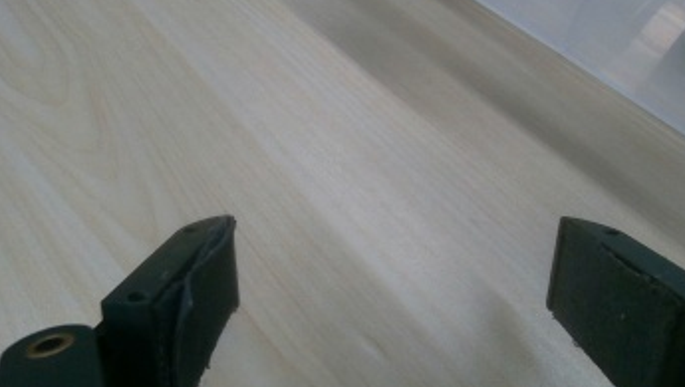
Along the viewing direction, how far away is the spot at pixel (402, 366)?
about 11.4 cm
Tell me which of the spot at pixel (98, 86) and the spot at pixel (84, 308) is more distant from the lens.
the spot at pixel (98, 86)
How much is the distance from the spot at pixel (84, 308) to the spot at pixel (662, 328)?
about 14.2 cm
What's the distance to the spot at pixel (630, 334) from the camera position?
about 7.1 cm
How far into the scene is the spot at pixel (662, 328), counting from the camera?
about 6.5 cm
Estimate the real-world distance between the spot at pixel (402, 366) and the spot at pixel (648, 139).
about 11.0 cm
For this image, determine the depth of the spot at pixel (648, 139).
about 14.0 cm
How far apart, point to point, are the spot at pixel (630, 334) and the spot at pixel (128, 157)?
about 15.2 cm
